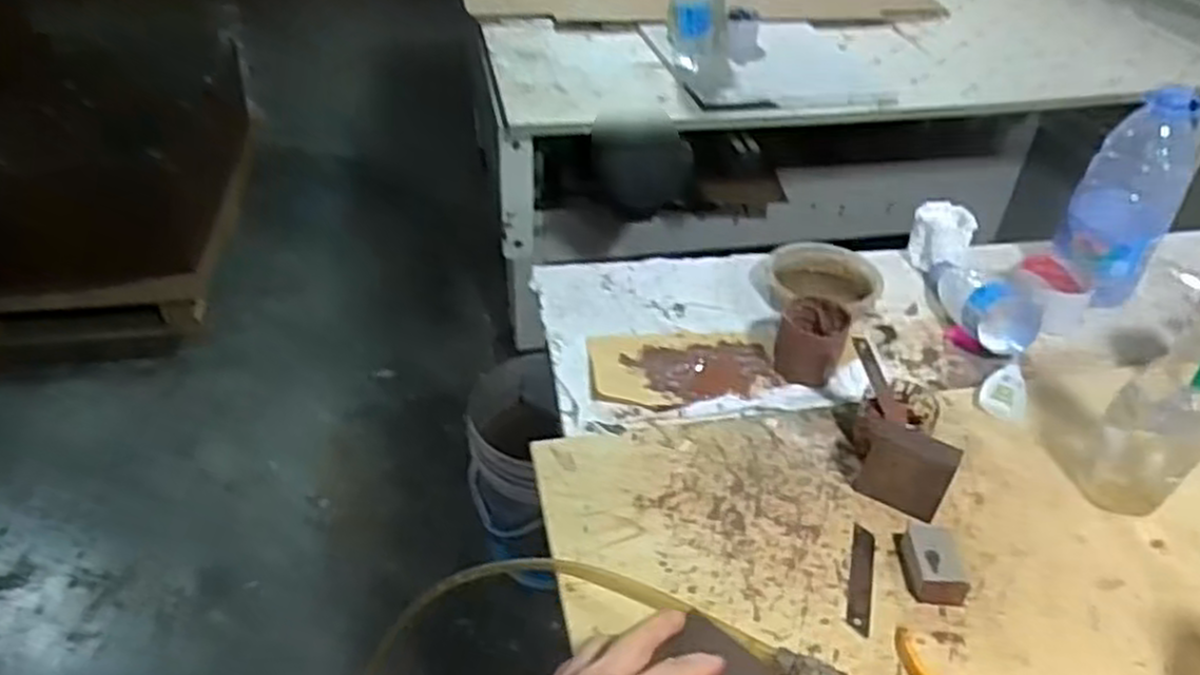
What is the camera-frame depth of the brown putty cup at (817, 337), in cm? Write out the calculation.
Edge pixels: (812, 297), (812, 387)
Actual span parallel to the image plane ≈ 9.0 cm
Span in the image = 387 - 297 = 90 px
Focal length ≈ 840 px
Distance from the camera = focal length · actual span / span in the image = 840 · 9.0 / 90 = 84.0 cm
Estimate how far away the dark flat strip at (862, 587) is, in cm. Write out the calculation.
Edge pixels: (864, 527), (856, 632)
Actual span parallel to the image plane ≈ 8.1 cm
Span in the image = √((864 - 856)² + (632 - 527)²) = 105 px
Distance from the camera = focal length · actual span / span in the image = 840 · 8.1 / 105 = 64.8 cm
